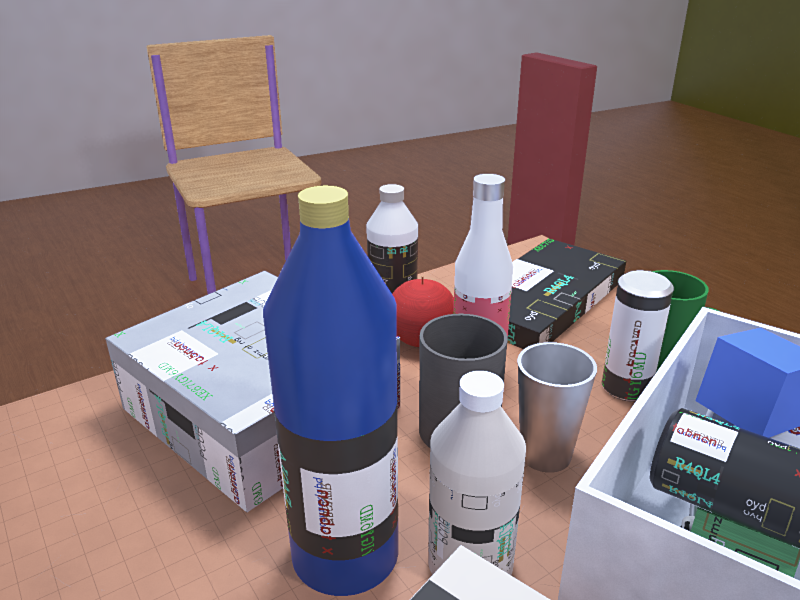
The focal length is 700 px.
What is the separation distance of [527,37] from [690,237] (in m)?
1.927

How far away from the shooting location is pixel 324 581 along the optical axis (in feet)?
1.755

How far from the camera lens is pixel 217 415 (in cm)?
59.2

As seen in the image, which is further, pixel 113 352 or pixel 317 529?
pixel 113 352

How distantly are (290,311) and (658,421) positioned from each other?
0.373 meters

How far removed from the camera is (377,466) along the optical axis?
1.611 feet

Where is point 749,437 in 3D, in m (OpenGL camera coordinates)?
(0.251, -0.099, -0.503)

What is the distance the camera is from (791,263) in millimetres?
2764

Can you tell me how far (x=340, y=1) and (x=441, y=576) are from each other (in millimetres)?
3733

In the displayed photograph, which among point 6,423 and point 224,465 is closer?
point 224,465

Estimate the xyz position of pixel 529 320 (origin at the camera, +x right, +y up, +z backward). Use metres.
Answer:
(0.154, -0.024, -0.835)

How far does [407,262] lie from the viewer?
886 mm

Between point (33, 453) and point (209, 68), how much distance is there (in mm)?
1941

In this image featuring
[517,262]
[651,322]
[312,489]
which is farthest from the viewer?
[517,262]

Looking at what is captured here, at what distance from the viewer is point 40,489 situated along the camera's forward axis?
0.641 metres

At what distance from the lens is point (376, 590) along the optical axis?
0.545 meters

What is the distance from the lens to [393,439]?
501 mm

